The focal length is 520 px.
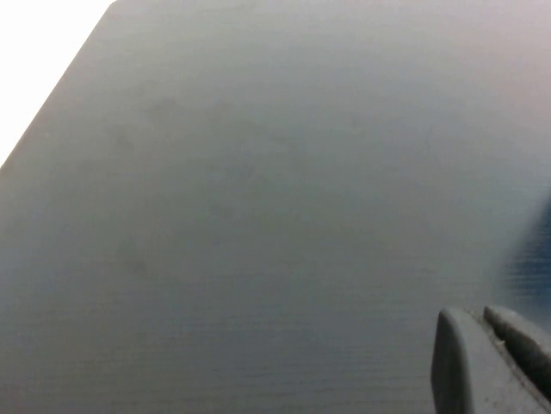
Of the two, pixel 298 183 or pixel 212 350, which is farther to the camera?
pixel 298 183

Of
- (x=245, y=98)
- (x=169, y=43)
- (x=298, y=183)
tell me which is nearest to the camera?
(x=298, y=183)

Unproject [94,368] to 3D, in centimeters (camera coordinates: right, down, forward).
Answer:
(-6.9, 5.9, 20.0)

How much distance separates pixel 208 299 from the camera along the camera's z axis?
227 millimetres

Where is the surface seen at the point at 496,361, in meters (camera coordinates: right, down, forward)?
(0.037, 0.025, 0.090)

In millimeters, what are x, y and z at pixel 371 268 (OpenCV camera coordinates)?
(43, 26, 241)

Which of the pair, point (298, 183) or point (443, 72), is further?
point (443, 72)

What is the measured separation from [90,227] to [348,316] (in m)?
0.136

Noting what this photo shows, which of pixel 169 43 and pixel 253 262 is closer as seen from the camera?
pixel 253 262

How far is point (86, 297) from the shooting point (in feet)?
0.748

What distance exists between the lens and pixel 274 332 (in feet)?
0.698

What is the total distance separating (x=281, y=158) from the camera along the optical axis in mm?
313

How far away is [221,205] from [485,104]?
0.210 metres

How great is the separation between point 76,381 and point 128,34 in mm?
347

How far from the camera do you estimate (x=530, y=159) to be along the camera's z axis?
0.315 m

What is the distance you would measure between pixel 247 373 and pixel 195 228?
89 millimetres

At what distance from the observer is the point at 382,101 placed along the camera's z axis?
0.372 m

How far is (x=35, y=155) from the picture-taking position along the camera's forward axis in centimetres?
31.4

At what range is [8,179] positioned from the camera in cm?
29.6

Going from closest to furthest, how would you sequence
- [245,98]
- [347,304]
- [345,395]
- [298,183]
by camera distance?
[345,395], [347,304], [298,183], [245,98]

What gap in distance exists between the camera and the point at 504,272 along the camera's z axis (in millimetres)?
240

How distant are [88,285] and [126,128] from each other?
13.6cm
